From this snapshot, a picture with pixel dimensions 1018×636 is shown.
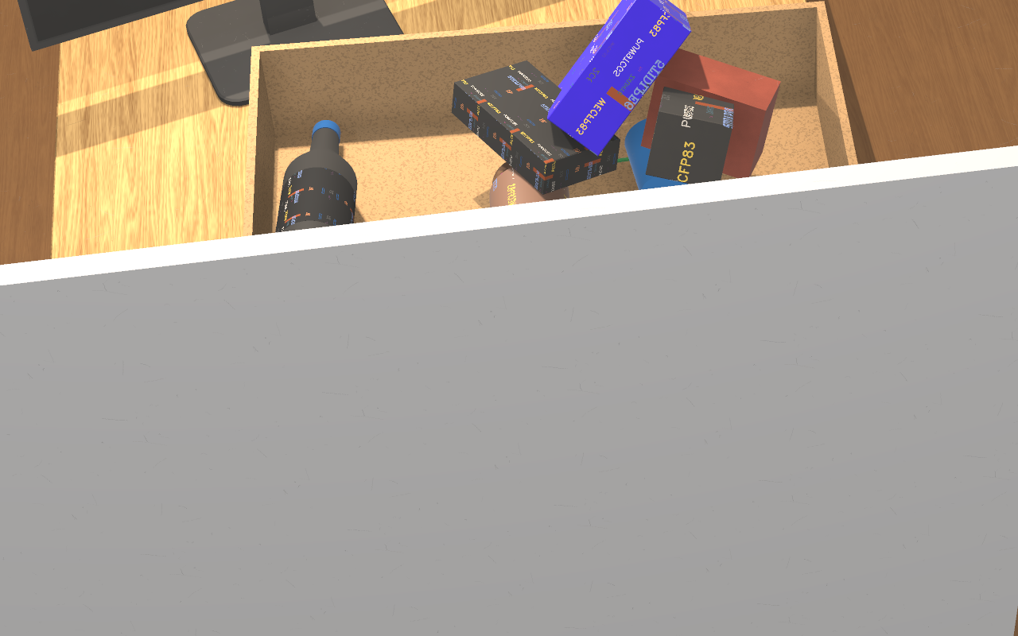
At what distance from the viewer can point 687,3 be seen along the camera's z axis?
274.0 cm

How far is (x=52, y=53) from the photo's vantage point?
3.723 m

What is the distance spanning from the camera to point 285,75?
2.572 m

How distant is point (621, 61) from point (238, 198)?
46.4 centimetres

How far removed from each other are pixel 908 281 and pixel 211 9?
1246mm

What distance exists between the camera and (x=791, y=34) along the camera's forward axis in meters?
2.561

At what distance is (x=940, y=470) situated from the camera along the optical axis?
1905 millimetres

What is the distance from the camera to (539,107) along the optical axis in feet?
8.005

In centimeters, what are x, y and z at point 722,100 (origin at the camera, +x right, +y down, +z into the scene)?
(20.8, -21.2, 238.0)

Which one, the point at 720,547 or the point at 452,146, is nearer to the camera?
the point at 720,547

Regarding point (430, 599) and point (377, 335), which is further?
point (430, 599)

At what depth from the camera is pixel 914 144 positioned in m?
3.459

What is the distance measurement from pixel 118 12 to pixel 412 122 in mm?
337

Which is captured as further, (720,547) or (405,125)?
(405,125)

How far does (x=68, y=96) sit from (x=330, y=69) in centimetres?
32.8

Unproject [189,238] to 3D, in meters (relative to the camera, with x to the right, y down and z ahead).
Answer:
(-0.332, -0.082, 2.534)

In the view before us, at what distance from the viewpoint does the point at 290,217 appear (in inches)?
93.55

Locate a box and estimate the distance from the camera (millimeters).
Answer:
[617,70], 2362 millimeters
